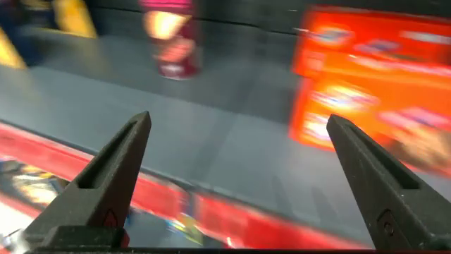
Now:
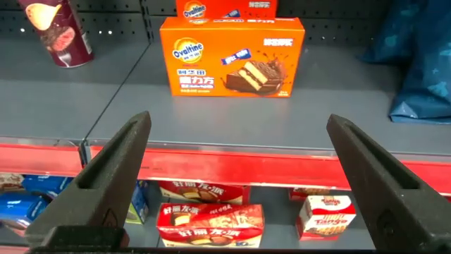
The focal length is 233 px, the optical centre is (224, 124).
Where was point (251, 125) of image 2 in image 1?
hidden
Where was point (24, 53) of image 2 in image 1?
[134, 54]
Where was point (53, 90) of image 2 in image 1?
[162, 105]
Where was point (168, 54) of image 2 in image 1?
[311, 97]
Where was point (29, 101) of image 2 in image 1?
[140, 115]
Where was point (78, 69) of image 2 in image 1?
[186, 82]
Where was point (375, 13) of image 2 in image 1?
out of view
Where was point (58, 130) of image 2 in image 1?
[170, 160]
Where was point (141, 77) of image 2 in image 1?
[253, 105]
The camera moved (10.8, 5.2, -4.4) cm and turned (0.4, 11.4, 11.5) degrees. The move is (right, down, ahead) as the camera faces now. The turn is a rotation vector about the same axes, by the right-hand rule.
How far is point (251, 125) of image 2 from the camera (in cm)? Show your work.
Match in image 1: hidden, so can't triangulate
Estimated depth ~ 30.4 cm
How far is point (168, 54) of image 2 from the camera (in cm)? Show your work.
Match in image 1: (311, 97)
Lens distortion: small
With the camera's turn undone = (311, 97) rotated by (-0.4, -11.4, -11.5) degrees = (255, 88)
Shift in x = 255 - 168 = 87 px
Pixels from centre = 255 - 224 = 31 px
Depth = (focal length * move right - pixels from centre * move ahead) / shift = (233 * 10.8 - 31 * (-4.4)) / 87 = (2516.4 - (-136.4)) / 87 = 2652.8 / 87 = 30.5 cm
